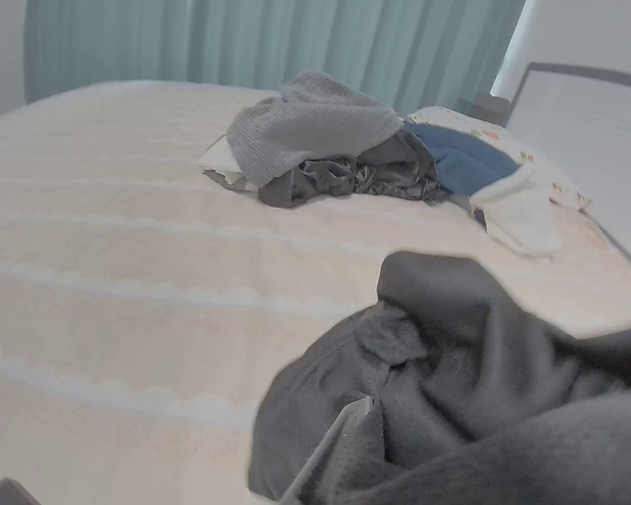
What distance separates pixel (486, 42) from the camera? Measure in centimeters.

around 101.9 centimeters

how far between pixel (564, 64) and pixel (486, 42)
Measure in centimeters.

around 60.5 centimeters

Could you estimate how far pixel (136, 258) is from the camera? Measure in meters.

around 0.201 meters

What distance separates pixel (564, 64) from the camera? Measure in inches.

around 23.0 inches

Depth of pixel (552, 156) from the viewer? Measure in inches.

around 24.9 inches

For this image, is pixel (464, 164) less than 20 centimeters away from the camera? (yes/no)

no

